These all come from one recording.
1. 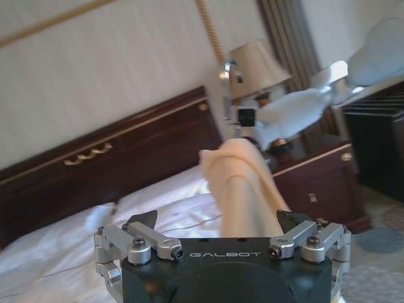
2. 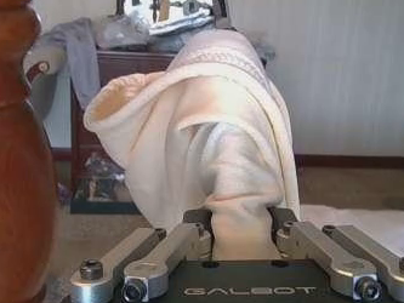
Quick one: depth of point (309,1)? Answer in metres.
3.24
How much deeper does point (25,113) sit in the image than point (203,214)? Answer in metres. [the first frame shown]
0.72
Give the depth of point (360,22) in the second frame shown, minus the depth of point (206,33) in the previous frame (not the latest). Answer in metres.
1.44
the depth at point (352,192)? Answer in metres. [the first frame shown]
1.58
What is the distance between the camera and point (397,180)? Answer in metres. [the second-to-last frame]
1.70
